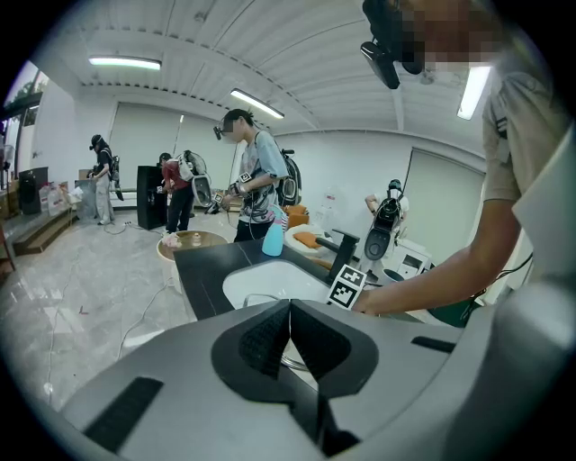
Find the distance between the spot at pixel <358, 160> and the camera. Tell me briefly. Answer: Close to 2.50 m.
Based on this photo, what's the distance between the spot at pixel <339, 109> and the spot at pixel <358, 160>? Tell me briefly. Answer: Straight line: 1.14 m.
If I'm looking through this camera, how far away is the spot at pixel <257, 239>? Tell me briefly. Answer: Close to 0.66 m.
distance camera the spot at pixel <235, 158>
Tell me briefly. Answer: About 3.68 m from the camera.
